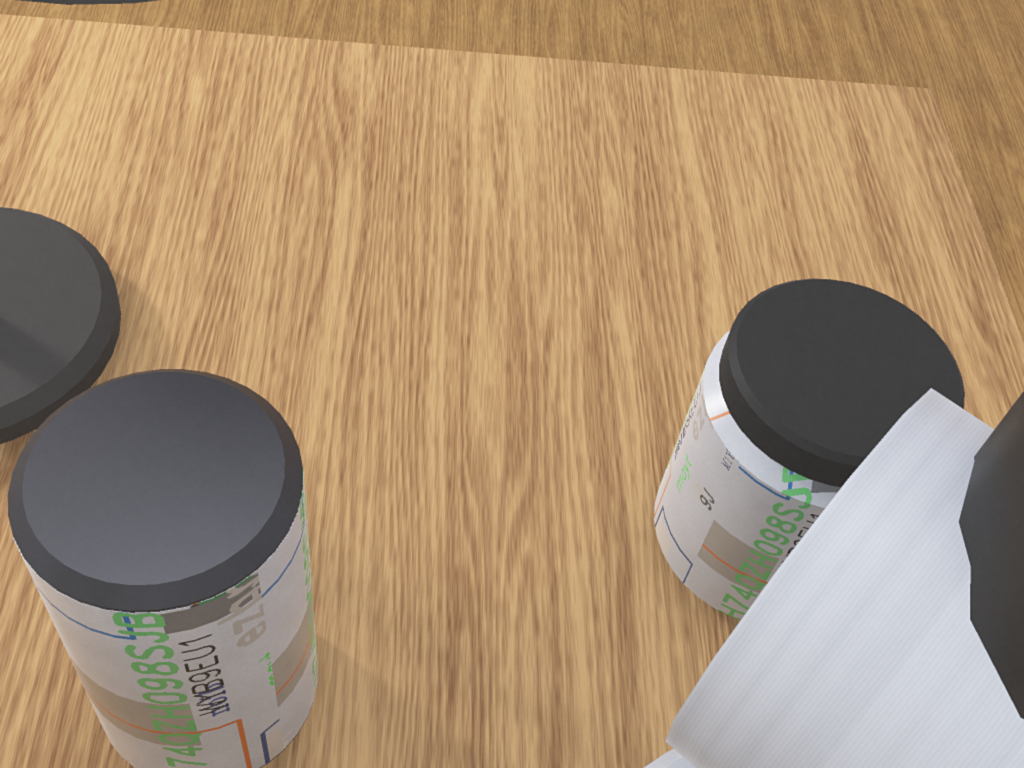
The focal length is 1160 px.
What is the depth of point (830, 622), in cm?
16.9
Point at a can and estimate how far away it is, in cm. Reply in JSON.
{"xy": [175, 564], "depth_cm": 25.1}
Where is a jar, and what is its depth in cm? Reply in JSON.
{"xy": [788, 427], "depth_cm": 31.9}
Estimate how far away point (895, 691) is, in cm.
16.5
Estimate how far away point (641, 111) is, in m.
0.55
